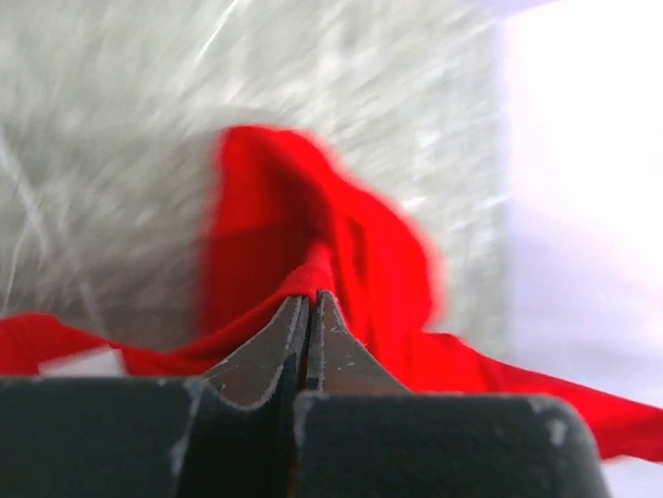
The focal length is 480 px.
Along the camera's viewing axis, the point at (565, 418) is three centimetres out.
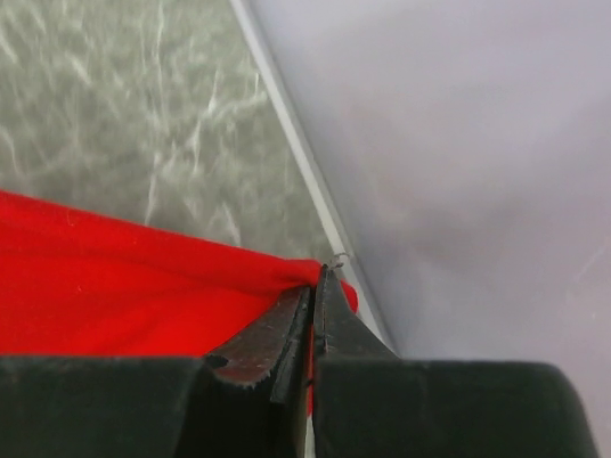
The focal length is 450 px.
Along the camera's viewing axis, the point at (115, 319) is twenty-five centimetres out.
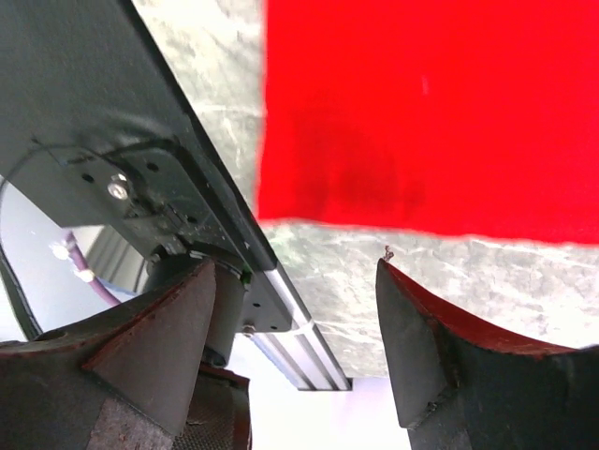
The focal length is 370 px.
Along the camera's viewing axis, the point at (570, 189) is eighteen centimetres out.
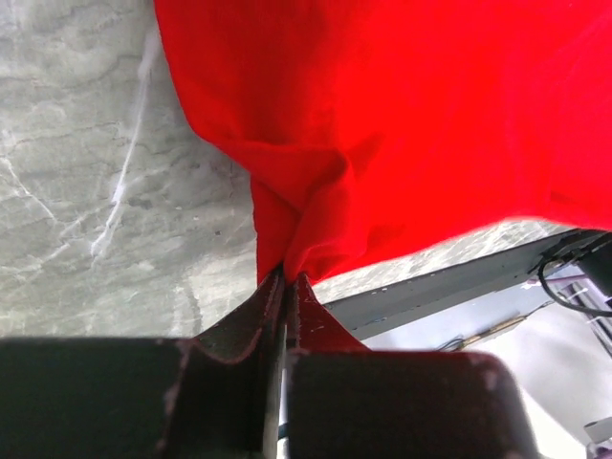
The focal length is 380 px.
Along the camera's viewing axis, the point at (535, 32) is fourteen centimetres out.
